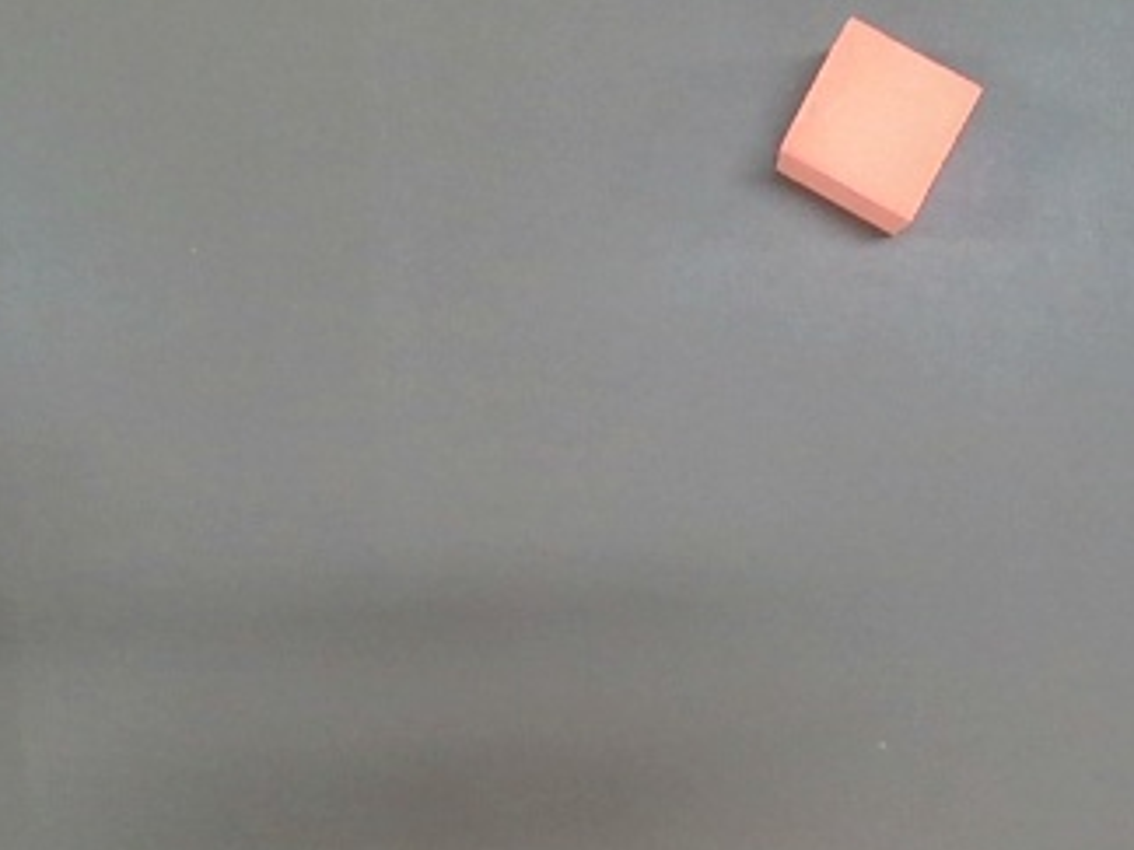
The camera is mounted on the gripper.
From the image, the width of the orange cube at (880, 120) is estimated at 0.06 m.
